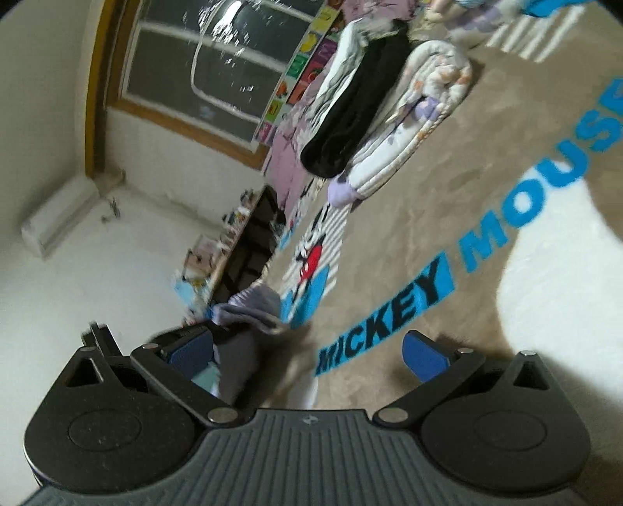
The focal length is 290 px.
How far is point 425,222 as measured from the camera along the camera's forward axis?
204 millimetres

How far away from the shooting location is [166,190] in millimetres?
2278

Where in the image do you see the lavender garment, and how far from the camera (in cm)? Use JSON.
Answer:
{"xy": [249, 308], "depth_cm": 30.5}

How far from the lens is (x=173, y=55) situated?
146.5 cm

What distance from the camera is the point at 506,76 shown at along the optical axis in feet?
0.499

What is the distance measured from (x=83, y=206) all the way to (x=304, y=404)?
2.540 meters

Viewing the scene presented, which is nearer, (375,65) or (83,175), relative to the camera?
(375,65)

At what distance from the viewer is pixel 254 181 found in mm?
2081

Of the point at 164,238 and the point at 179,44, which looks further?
the point at 164,238

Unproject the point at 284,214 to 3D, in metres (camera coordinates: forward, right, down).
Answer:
(1.935, -0.161, -0.325)

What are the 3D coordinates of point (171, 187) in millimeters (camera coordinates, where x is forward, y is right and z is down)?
(2250, -1174, -648)

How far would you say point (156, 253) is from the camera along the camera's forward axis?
2.035 meters

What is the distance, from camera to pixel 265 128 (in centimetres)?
174.2

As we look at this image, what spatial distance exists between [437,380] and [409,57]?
277 mm

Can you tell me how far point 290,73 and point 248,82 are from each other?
0.293 m

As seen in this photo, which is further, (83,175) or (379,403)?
(83,175)

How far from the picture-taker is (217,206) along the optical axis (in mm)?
2311

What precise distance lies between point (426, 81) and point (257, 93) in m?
1.715
